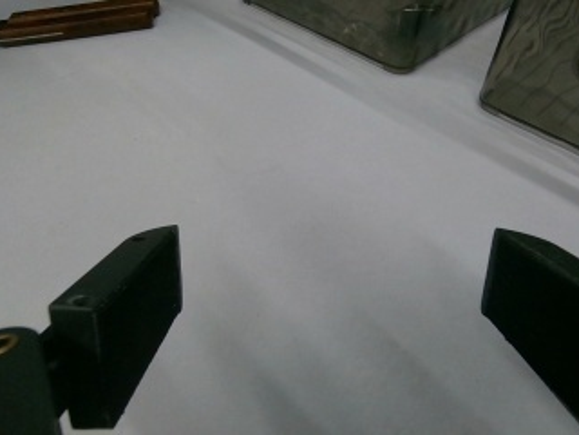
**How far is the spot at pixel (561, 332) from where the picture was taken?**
71 mm

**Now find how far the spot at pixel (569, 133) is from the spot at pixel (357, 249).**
114 mm

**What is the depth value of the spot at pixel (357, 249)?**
145 mm

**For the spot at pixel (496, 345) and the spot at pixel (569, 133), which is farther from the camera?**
the spot at pixel (569, 133)

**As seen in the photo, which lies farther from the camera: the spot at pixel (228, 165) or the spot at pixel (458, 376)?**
the spot at pixel (228, 165)

